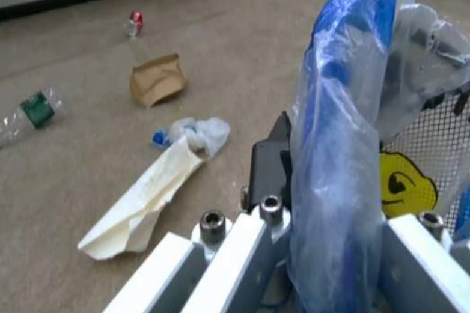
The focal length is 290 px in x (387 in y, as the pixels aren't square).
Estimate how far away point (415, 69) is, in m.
0.166
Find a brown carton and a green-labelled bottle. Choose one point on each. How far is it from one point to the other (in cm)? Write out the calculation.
Brown carton: pixel (157, 79), depth ~ 84.5 cm
Green-labelled bottle: pixel (26, 117), depth ~ 77.5 cm
Difference in the image plane ~ 33.7 cm
Depth difference = 84.5 - 77.5 = 7.0 cm
Distance = sqrt(difference in the image plane**2 + depth difference**2) = sqrt(33.7**2 + 7.0**2) = 34.4 cm
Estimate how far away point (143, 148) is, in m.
0.713
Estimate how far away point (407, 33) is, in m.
0.153
